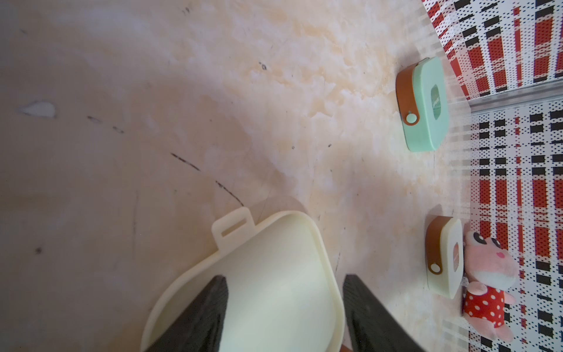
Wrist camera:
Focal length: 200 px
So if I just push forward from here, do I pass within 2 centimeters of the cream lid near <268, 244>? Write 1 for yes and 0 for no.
1
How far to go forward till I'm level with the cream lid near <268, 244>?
2.8 centimeters
